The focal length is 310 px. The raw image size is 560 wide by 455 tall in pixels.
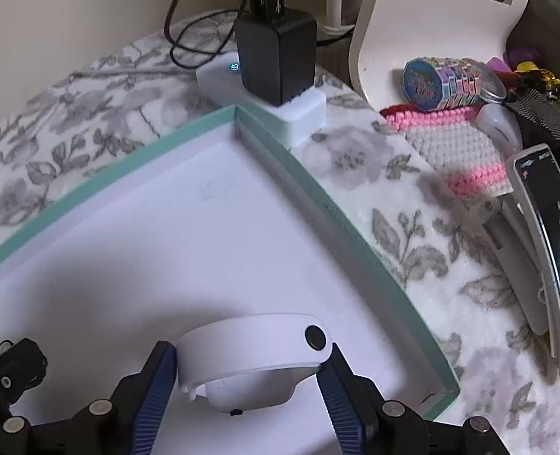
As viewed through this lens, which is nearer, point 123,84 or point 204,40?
point 123,84

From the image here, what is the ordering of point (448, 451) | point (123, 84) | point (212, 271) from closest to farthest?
point (448, 451) < point (212, 271) < point (123, 84)

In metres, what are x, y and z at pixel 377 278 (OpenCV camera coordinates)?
(0.053, 0.026, 0.161)

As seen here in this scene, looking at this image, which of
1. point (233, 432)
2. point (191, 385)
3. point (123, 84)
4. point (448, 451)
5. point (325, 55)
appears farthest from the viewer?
point (325, 55)

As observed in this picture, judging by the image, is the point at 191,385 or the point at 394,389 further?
the point at 394,389

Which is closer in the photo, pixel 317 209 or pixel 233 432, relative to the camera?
pixel 233 432

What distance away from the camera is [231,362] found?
9.0cm

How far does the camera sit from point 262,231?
197 mm

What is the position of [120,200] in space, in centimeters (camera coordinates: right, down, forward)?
(-11.8, -2.3, 21.1)

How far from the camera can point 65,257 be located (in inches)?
7.42

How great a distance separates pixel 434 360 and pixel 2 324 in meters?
0.298

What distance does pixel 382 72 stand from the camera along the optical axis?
0.915 ft

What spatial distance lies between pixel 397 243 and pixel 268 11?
0.169m

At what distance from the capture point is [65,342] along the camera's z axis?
0.518ft

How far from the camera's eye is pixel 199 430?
137mm

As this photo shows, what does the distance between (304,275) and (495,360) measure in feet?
0.467

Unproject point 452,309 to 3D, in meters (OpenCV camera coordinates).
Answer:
(0.111, 0.048, 0.172)

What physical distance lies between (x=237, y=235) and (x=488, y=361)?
0.186 metres

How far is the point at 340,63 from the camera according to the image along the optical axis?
0.323 meters

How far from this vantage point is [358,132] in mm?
244

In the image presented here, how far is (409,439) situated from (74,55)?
54.0 cm

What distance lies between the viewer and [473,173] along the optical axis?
24.5 centimetres

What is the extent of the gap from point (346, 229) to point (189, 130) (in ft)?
0.424
